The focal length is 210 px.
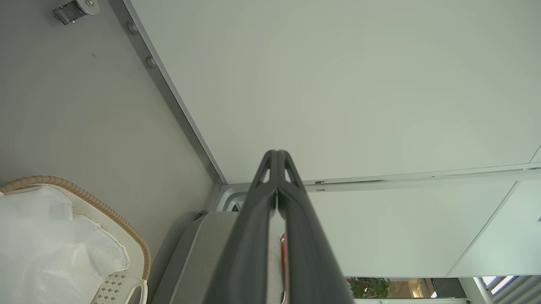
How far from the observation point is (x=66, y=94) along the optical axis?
1.517ft

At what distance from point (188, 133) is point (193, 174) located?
0.183 m

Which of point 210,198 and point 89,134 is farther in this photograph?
point 210,198

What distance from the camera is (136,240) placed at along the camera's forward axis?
1.416ft

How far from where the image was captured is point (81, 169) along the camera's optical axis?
0.476m

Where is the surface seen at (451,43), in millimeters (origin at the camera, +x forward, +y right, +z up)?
(524, 482, 315)

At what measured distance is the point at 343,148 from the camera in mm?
788

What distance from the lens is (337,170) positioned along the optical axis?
2.833 ft

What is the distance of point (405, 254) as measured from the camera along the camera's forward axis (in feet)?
3.863

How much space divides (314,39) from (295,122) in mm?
266

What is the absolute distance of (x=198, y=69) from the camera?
2.121 feet

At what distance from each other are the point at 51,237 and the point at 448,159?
3.813ft

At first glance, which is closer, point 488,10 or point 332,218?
point 488,10

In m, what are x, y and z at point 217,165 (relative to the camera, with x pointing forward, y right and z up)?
(0.916, -0.238, -0.020)

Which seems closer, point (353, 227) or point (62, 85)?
point (62, 85)

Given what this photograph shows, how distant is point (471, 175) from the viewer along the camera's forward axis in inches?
31.31

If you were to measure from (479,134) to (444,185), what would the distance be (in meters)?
0.243

